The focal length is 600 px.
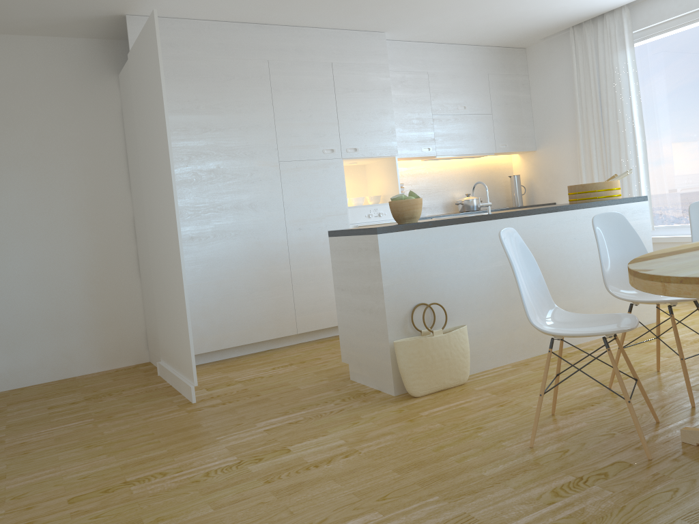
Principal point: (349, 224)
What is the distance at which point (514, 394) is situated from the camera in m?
3.18

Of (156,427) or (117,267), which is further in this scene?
(117,267)

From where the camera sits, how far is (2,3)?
406 cm

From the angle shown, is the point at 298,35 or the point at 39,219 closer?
the point at 39,219

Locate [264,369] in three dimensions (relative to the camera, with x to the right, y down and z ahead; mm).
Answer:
(-611, 1048, 4346)

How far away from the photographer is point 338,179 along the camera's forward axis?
531 cm

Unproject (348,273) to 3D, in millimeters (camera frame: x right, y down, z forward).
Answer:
(-6, 303, 3705)

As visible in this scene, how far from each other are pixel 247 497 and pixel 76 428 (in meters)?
1.60

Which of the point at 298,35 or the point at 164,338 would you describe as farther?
the point at 298,35

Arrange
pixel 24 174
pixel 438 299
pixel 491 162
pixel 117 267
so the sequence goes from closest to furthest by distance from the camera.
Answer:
pixel 438 299 → pixel 24 174 → pixel 117 267 → pixel 491 162

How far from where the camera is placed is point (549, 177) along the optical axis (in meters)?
6.65

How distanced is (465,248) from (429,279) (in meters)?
0.33

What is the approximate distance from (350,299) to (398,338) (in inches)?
17.8

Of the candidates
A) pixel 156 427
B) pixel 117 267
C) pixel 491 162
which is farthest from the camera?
pixel 491 162

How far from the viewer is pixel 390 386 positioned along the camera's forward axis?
11.2ft

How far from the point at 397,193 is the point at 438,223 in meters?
2.11

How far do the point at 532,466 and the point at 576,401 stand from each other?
793mm

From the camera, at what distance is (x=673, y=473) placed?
213 centimetres

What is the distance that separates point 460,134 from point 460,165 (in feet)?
1.83

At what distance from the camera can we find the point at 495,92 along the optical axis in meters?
6.52

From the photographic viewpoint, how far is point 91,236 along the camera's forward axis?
4877mm

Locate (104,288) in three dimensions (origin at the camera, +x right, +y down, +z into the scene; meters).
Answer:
(-1.99, 0.52, 4.91)

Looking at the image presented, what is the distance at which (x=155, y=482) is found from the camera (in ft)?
8.33
